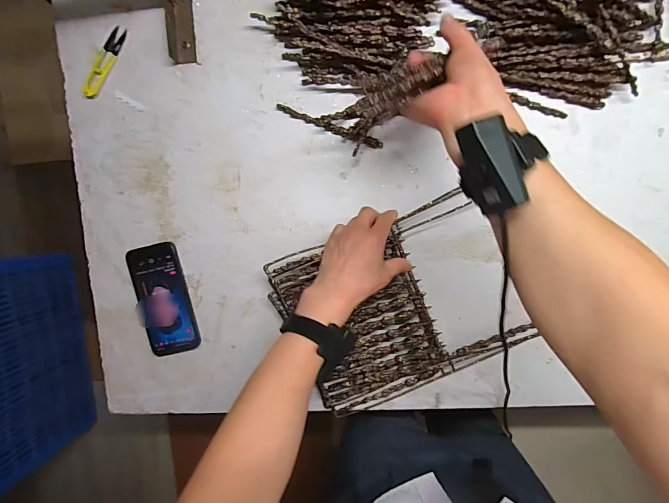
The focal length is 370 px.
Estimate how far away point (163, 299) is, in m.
0.56
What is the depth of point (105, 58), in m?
0.54
